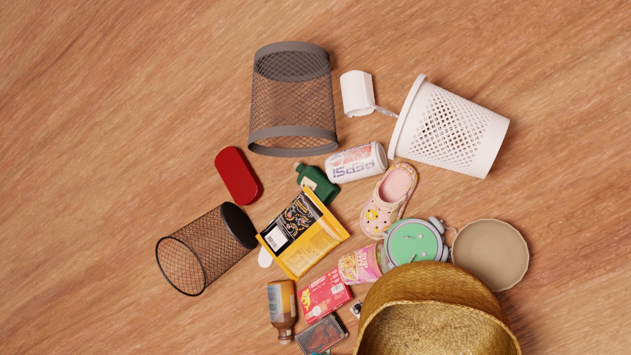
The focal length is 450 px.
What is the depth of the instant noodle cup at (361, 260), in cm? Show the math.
Opposite edges: (340, 275), (386, 257)
Real span ≈ 11.6 cm
Apparent span = sqrt((386 - 340)^2 + (275 - 257)^2) = 49 px
Depth = focal length * real span / apparent span = 450 * 11.6 / 49 = 106.5 cm
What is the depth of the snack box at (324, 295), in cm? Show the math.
Opposite edges: (303, 314), (347, 285)
Real span ≈ 13.0 cm
Apparent span = sqrt((347 - 303)^2 + (314 - 285)^2) = 53 px
Depth = focal length * real span / apparent span = 450 * 13.0 / 53 = 110.4 cm
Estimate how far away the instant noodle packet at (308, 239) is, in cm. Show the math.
Opposite edges: (273, 258), (329, 210)
Real span ≈ 18.6 cm
Apparent span = sqrt((329 - 273)^2 + (258 - 210)^2) = 74 px
Depth = focal length * real span / apparent span = 450 * 18.6 / 74 = 113.1 cm
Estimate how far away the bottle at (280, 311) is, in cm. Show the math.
Opposite edges: (280, 280), (286, 344)
Real span ≈ 16.4 cm
Apparent span = sqrt((286 - 280)^2 + (344 - 280)^2) = 64 px
Depth = focal length * real span / apparent span = 450 * 16.4 / 64 = 115.3 cm
